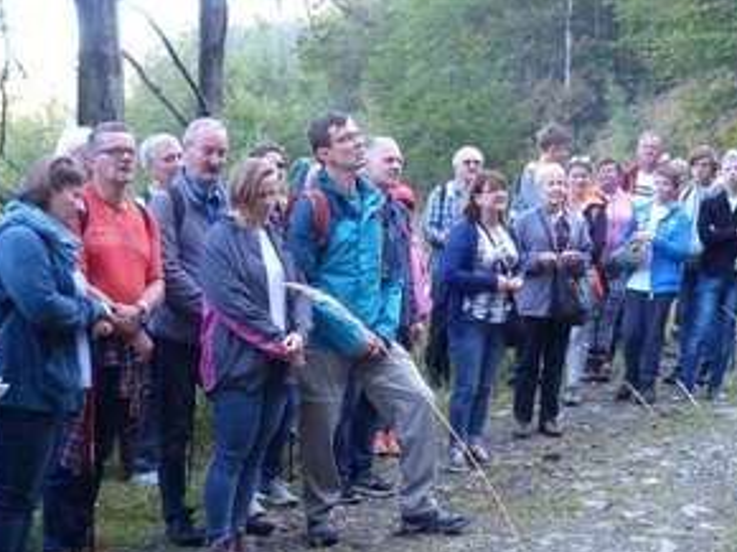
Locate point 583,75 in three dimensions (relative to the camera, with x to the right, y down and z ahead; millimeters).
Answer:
(9211, -8434, 46119)

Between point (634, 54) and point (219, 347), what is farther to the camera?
point (634, 54)

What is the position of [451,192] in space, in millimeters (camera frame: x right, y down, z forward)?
(771, -753, 9890)

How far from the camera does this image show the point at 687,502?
20.1 feet

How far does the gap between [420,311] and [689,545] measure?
2.89 m

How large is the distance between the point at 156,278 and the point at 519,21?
4241 centimetres

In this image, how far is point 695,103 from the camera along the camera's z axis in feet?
116

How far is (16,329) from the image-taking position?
16.6ft

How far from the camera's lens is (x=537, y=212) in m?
8.37

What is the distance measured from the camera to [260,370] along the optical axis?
5.62 meters

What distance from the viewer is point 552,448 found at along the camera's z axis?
314 inches

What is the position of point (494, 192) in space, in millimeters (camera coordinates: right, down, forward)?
(942, -606, 7942)

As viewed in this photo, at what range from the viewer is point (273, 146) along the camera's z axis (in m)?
6.64

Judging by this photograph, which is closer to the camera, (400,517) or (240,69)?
(400,517)

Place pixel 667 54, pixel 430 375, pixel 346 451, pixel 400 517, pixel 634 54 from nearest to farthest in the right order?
1. pixel 400 517
2. pixel 346 451
3. pixel 430 375
4. pixel 667 54
5. pixel 634 54

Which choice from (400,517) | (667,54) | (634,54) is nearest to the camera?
(400,517)

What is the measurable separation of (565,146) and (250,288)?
5552 mm

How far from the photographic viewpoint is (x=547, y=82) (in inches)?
1837

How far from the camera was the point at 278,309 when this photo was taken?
5.72 m

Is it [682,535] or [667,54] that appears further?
[667,54]

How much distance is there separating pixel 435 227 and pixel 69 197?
5389 mm

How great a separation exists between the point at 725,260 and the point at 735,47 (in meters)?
25.2

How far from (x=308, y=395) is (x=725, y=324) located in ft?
17.3
